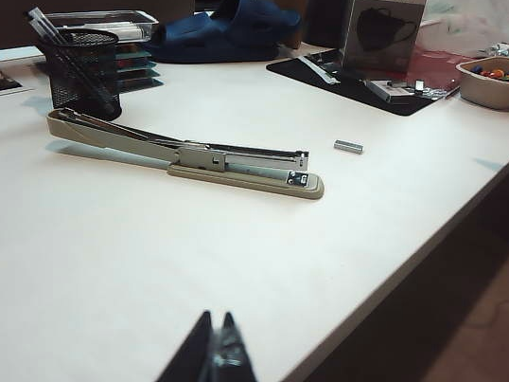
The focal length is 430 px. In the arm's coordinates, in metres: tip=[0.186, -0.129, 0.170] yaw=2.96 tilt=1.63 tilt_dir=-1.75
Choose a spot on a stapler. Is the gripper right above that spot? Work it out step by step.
Stapler: pixel (273, 171)
Where the gripper would land: below the picture
Gap right in the picture ≈ 0.024 m
Gap up in the picture ≈ 0.325 m
Picture right, in the arm's axes = (cos(yaw), sin(yaw)) = (cos(2.96), sin(2.96)) = (-0.984, 0.181)
Picture up, in the arm's axes = (-sin(yaw), cos(yaw)) = (-0.181, -0.984)
Move = gap right · picture right + gap up · picture up = 0.024 · (-0.984, 0.181) + 0.325 · (-0.181, -0.984) = (-0.082, -0.315) m
Goal = tip + move = (0.186, -0.129) + (-0.082, -0.315) = (0.104, -0.444) m
Length of the move = √((-0.082)² + (-0.315)²) = 0.325 m
Lined up (within 0.02 m)? 0.325 ≥ 0.02, so no
